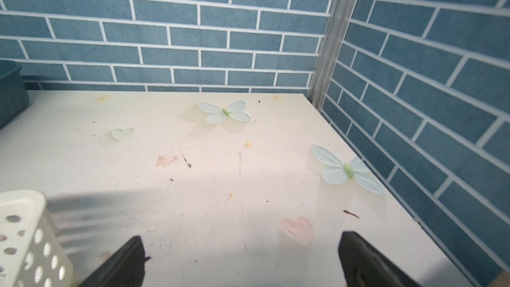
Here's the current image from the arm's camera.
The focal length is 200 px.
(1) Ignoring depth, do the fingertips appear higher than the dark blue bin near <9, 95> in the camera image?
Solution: No.
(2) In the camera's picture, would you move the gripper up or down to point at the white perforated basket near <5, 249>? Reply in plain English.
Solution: Looks like down.
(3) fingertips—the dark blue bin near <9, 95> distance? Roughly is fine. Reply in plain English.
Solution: roughly 17 inches
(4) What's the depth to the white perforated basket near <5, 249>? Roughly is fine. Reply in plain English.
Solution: It's roughly 6 inches from the lens.
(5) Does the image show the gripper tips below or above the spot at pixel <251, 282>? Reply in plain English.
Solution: In the image, the gripper tips are above the spot at pixel <251, 282>.
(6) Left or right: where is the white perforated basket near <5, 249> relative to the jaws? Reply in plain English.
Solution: For the white perforated basket near <5, 249>, it's left.
